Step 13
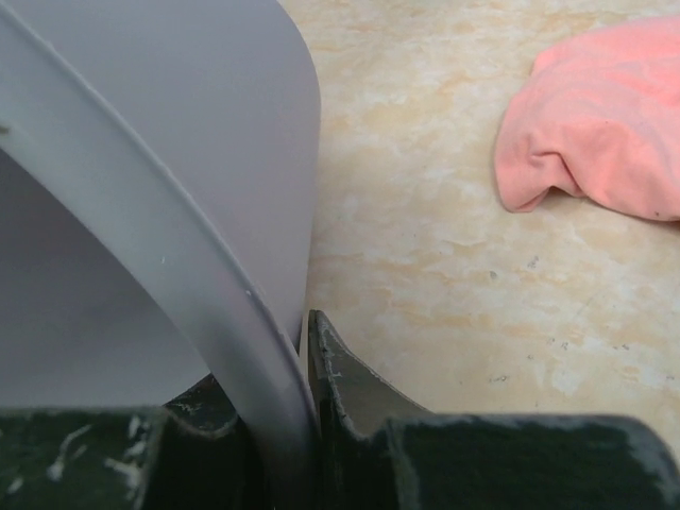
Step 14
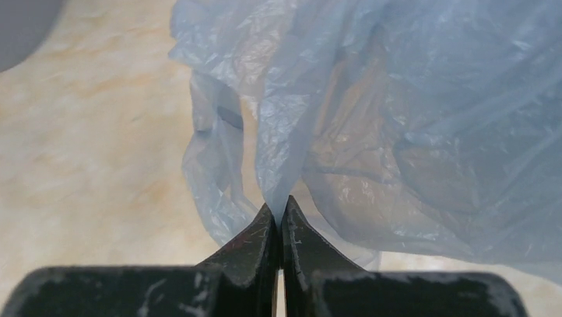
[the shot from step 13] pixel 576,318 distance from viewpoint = 26.0 centimetres
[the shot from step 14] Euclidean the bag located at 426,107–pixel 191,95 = 16.9 centimetres
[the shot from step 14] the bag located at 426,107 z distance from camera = 21.0 centimetres
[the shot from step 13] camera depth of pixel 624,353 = 24.3 centimetres
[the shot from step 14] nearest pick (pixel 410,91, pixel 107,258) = Pixel 410,91
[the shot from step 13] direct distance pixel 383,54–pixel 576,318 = 35.3 centimetres
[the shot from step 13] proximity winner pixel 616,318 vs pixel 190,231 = Pixel 190,231
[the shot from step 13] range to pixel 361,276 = 30.7 centimetres
